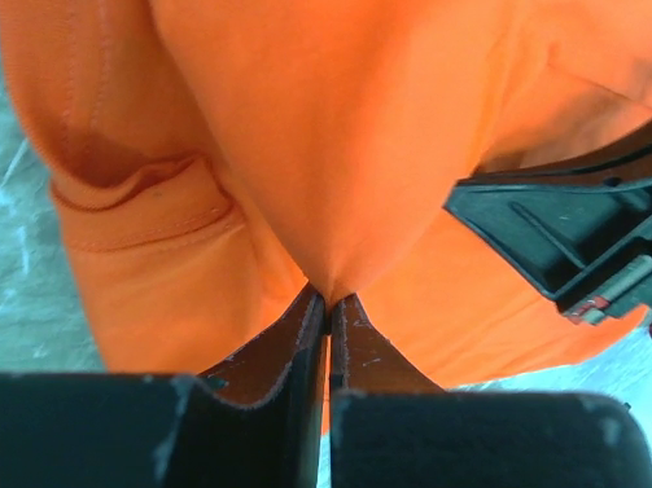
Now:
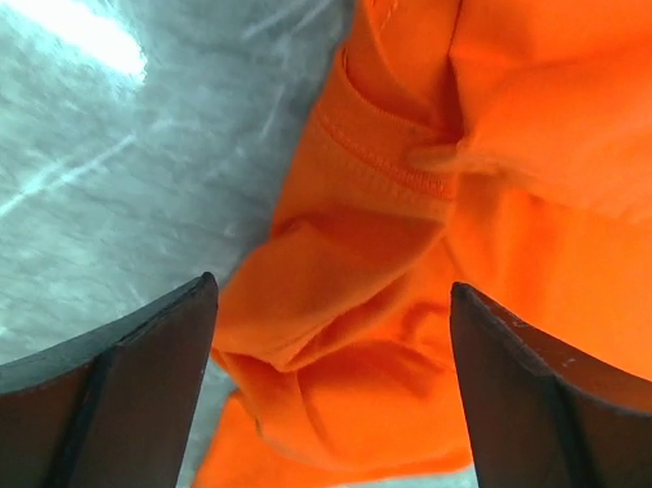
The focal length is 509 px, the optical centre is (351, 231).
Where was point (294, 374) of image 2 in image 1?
hidden
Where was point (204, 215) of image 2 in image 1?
[4, 352]
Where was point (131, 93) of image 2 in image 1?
out of view
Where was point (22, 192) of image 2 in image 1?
out of view
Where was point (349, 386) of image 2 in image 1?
hidden
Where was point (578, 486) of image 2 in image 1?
on the gripper
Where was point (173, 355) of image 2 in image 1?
on the gripper
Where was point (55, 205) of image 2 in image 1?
out of view
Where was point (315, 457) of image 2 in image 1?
out of view
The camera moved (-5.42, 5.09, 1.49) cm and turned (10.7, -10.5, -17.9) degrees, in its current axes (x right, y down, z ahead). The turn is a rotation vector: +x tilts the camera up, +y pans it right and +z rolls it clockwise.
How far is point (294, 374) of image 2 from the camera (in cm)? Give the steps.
Same point in image 1: hidden, so can't triangulate
Depth ~ 20.3 cm
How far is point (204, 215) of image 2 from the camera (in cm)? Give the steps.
Same point in image 1: (4, 352)
Lens distortion: small
Without the rotation = (4, 352) rotated by (-10.7, 10.5, 17.9) degrees = (83, 343)
Parallax in y = 343 - 215 = 128 px
Pixels from centre = 343 - 231 = 112 px
Depth = (focal length * move down - pixels from centre * move ahead) / parallax = (509 * 5.09 - 112 * 1.49) / 128 = (2590.81 - 166.88) / 128 = 2423.93 / 128 = 18.9 cm
